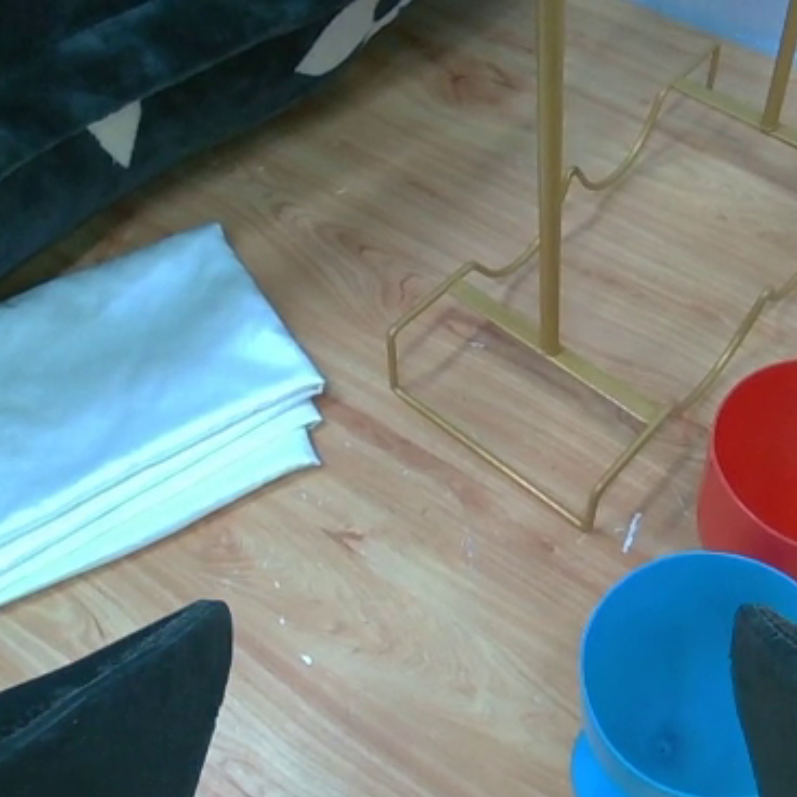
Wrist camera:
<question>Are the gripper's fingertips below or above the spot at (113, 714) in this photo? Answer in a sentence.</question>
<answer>In the photo, the gripper's fingertips are above the spot at (113, 714).</answer>
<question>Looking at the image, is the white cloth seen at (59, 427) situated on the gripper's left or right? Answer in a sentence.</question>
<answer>Relative to my fingers, the white cloth seen at (59, 427) is on my left.</answer>
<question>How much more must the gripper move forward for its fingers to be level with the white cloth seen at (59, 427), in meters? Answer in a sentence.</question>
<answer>To be level with the white cloth seen at (59, 427), the gripper must still advance 0.269 m.</answer>
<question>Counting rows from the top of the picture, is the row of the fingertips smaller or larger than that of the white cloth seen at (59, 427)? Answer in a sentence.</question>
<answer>The row number is larger for the fingertips.</answer>
